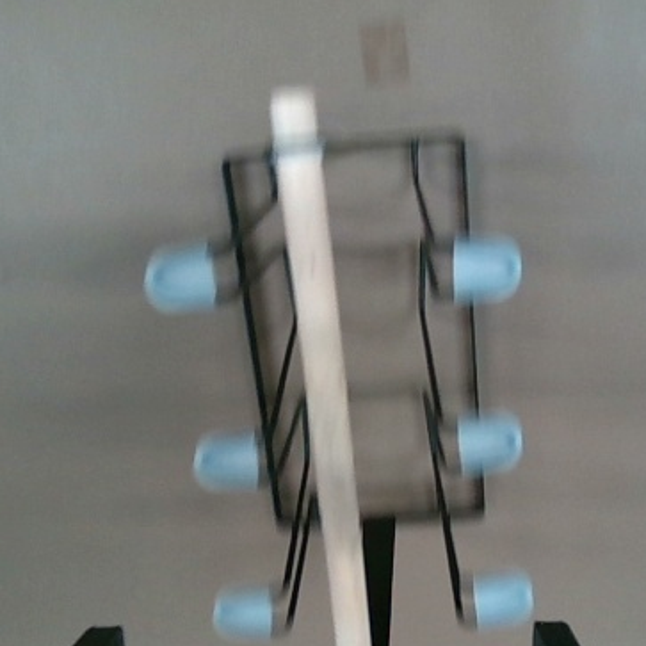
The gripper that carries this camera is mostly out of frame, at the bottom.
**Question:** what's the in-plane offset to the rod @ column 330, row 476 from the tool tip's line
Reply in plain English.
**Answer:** Roughly 0.2 inches left and 0.9 inches up.

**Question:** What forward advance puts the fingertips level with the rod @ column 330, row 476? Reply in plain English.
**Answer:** I'd say 2.8 inches.

